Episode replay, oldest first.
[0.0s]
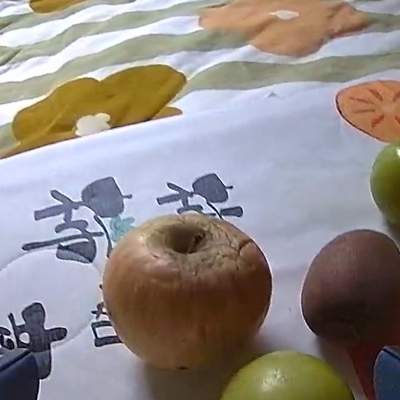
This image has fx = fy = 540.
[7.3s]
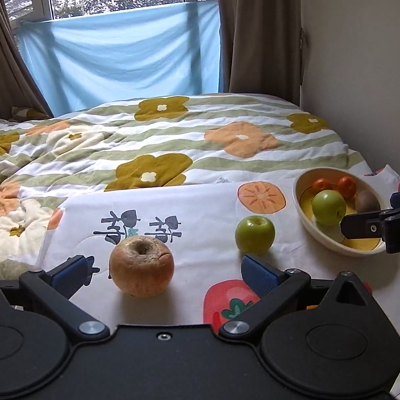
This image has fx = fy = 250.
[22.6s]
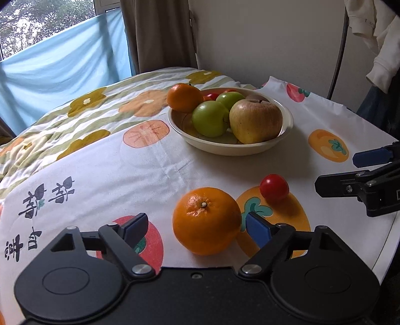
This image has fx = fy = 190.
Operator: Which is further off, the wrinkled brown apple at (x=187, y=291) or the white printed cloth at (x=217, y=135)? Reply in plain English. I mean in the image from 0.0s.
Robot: The white printed cloth lies farther out.
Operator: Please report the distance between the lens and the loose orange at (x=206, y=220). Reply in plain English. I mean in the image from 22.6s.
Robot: Its depth is about 13.1 centimetres.
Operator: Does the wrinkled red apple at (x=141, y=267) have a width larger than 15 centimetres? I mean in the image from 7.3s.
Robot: No
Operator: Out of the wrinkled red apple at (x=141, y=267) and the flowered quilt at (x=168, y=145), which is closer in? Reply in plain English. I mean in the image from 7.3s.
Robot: The wrinkled red apple.
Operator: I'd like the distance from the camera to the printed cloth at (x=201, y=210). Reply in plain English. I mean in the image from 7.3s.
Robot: About 38.3 centimetres.
